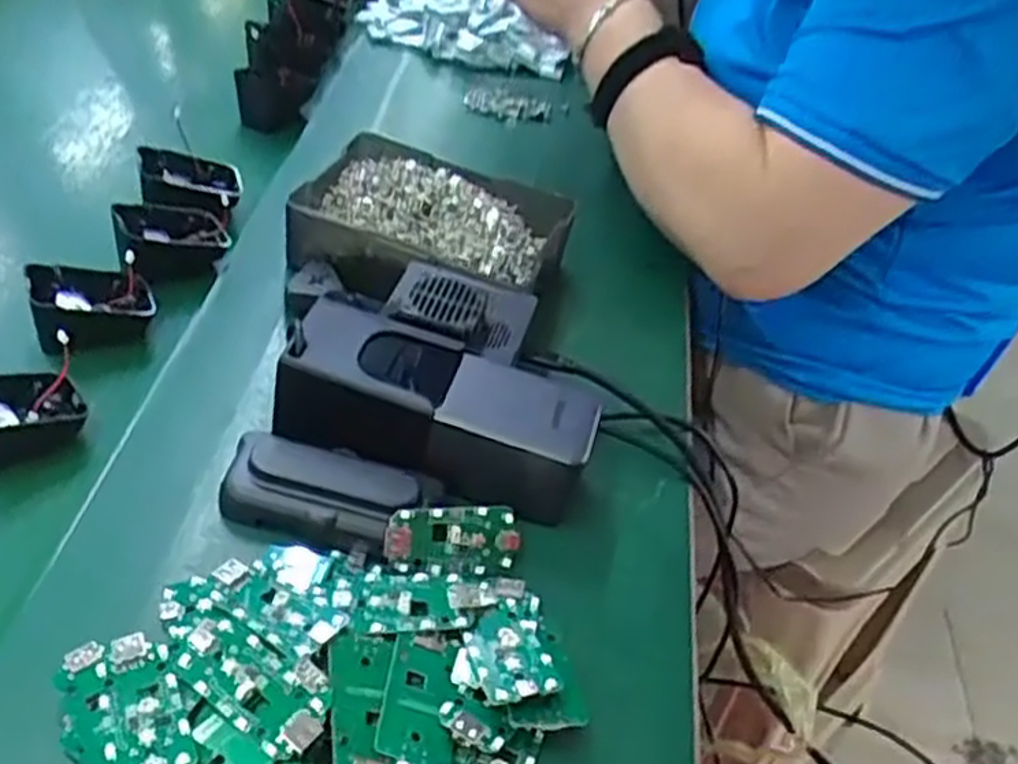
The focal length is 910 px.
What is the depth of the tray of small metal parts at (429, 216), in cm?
58.3
